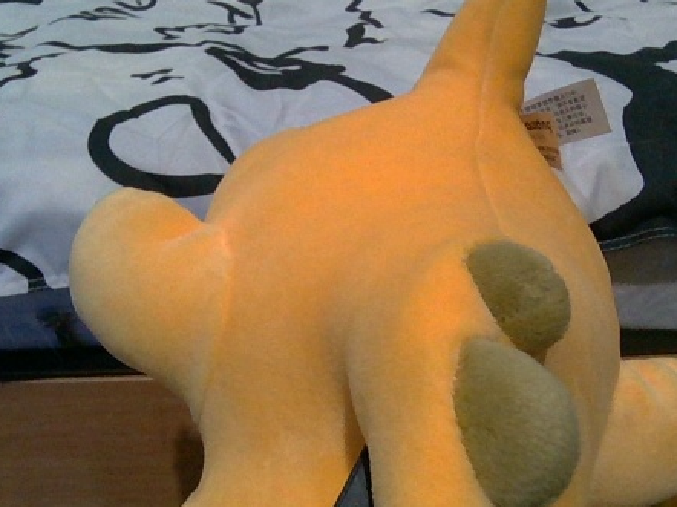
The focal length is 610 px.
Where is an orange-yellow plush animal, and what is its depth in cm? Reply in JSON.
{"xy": [400, 238], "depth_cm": 12.2}
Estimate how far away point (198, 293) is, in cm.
13.9
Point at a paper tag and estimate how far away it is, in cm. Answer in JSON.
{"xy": [578, 109], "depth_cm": 27.9}
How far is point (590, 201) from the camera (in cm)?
26.8
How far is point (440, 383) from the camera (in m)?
0.071
